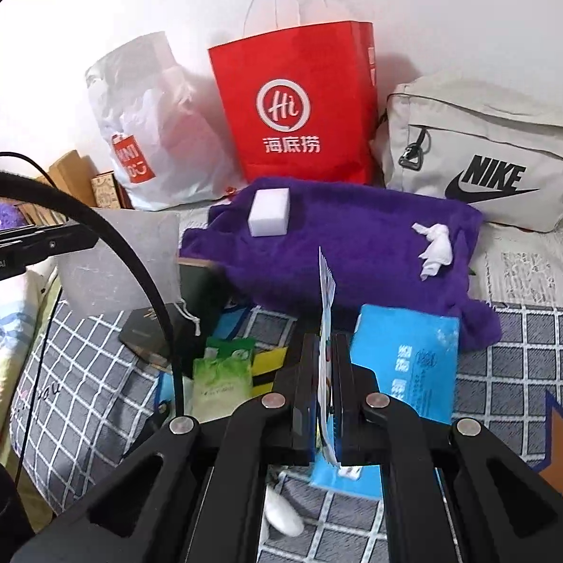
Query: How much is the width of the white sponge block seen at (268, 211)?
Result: 5.6 centimetres
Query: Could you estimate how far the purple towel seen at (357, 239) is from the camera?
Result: 38.6 centimetres
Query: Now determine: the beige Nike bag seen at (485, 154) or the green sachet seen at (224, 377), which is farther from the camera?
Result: the beige Nike bag
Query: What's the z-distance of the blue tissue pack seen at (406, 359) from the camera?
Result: 20.7 centimetres
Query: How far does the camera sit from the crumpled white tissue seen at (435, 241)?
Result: 34.2 centimetres
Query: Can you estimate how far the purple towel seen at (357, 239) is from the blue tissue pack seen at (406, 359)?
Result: 20.9 centimetres
